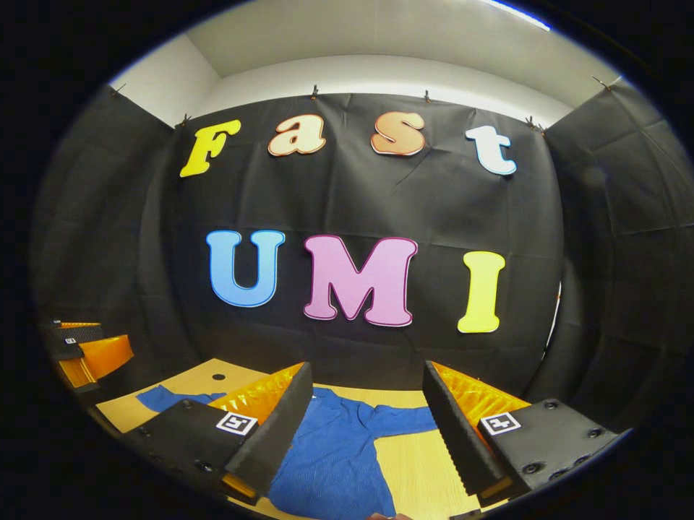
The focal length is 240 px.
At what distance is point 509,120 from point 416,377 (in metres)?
1.28

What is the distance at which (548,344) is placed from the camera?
23.86 inches

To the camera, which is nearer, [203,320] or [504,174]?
[504,174]

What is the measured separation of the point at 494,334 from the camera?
2.113 feet

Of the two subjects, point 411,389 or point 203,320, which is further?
point 203,320

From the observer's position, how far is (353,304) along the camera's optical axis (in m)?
0.72

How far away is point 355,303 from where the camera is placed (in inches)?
28.27

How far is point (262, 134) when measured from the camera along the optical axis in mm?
769

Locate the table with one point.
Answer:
(420, 462)

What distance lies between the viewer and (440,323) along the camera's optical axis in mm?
676

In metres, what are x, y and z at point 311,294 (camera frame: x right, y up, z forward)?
(-0.118, -0.127, 0.750)

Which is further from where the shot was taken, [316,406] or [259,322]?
[259,322]

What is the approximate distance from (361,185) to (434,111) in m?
0.50

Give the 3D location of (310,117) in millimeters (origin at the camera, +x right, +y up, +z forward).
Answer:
(-157, 644, 754)

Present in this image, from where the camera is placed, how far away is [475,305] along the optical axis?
65.9cm

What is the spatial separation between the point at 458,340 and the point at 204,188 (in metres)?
1.17

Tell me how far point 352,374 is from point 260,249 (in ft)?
1.96

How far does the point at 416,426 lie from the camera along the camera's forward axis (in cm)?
48.0
